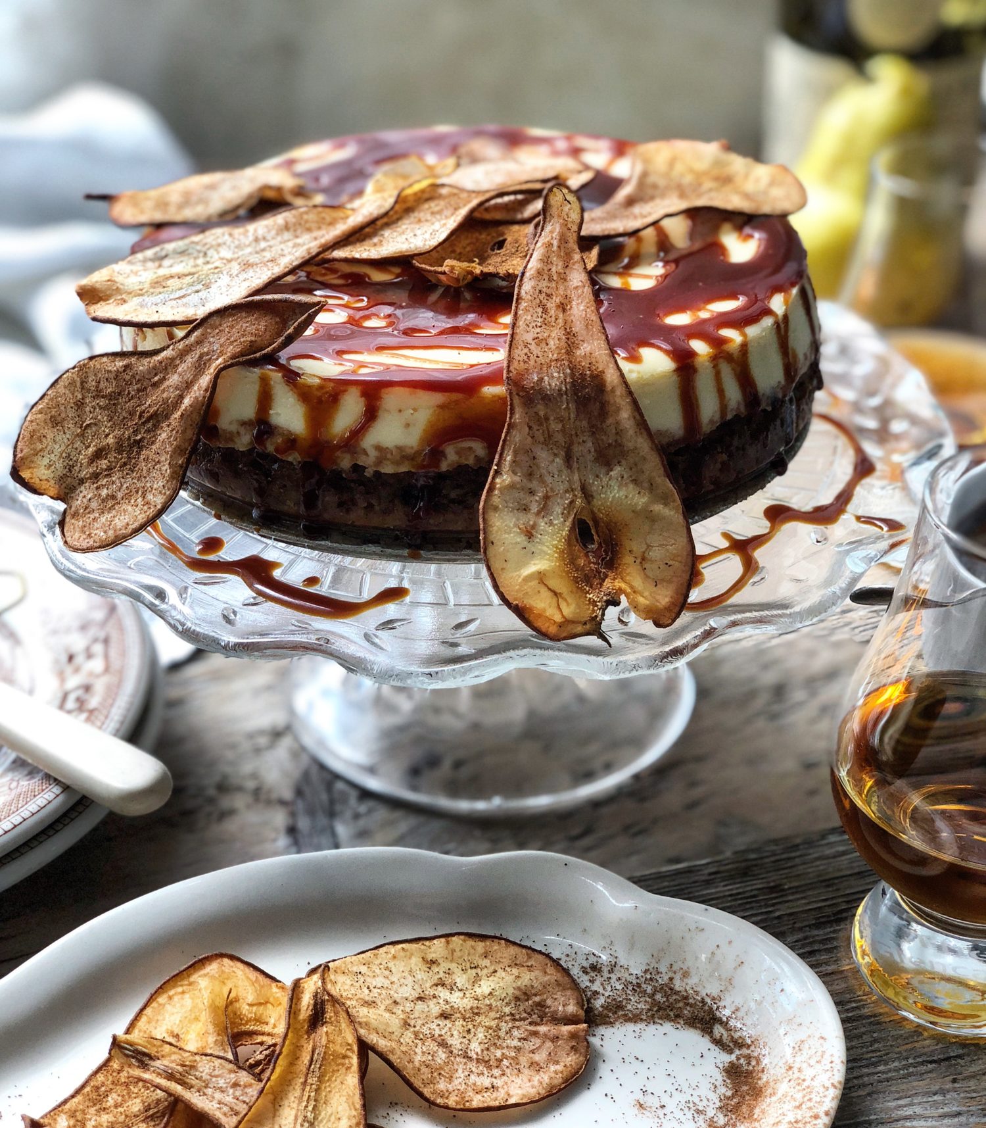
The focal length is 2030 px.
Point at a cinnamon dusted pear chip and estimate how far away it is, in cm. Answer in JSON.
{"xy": [575, 462], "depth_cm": 54.0}
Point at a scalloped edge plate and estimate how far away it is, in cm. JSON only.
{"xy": [488, 629], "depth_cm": 56.5}
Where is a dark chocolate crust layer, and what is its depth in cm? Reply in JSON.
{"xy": [461, 489], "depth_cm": 57.1}
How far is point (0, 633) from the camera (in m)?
0.658
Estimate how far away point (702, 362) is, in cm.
57.6
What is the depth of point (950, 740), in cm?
52.4
